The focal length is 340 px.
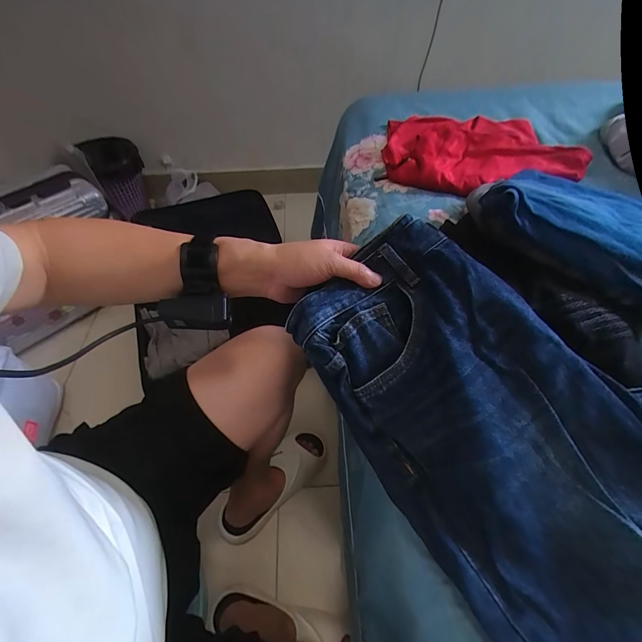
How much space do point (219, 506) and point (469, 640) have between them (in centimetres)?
60.9

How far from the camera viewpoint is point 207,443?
0.44 m

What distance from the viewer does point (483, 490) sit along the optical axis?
288mm

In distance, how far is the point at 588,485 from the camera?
29.2 centimetres

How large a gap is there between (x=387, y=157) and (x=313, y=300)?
0.45 m

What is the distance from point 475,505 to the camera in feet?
0.94

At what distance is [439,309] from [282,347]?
0.692 ft

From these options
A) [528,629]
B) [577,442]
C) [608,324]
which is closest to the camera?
[528,629]

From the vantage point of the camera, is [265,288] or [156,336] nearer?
[265,288]

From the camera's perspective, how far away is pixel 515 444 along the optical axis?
30.0 centimetres

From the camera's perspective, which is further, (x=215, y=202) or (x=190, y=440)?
(x=215, y=202)

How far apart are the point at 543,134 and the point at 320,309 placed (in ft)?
2.33

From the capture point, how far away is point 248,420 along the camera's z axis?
45.2 centimetres

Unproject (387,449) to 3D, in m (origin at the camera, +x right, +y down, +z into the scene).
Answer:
(0.064, 0.124, 0.327)

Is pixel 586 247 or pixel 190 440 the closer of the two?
pixel 586 247

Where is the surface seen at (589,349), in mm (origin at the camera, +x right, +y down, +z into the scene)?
(281, 30, 355)

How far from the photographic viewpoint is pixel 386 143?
2.235 ft

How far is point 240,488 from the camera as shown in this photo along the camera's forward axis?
67.3 centimetres

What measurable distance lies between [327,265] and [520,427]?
0.766ft

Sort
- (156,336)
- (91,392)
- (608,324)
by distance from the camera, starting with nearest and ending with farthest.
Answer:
(608,324), (156,336), (91,392)

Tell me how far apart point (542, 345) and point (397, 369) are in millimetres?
137

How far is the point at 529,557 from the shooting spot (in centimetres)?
27.5

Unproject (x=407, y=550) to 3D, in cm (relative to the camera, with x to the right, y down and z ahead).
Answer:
(8.1, 21.5, 32.0)
